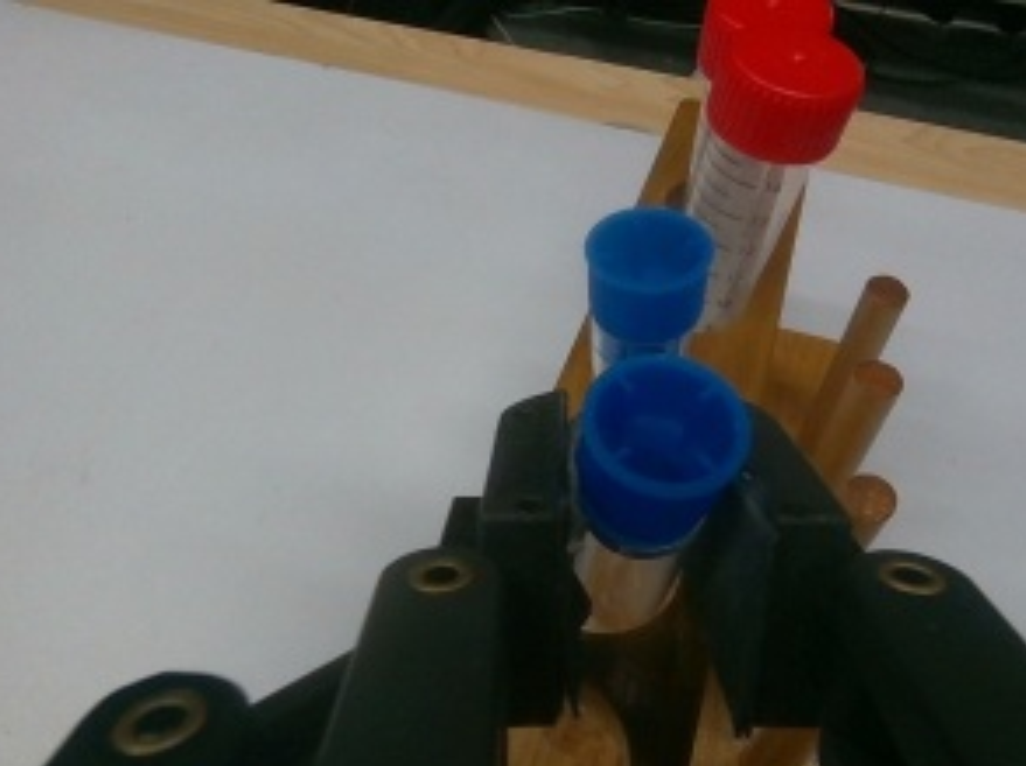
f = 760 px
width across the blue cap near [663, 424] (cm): 1.7
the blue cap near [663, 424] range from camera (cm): 8.3
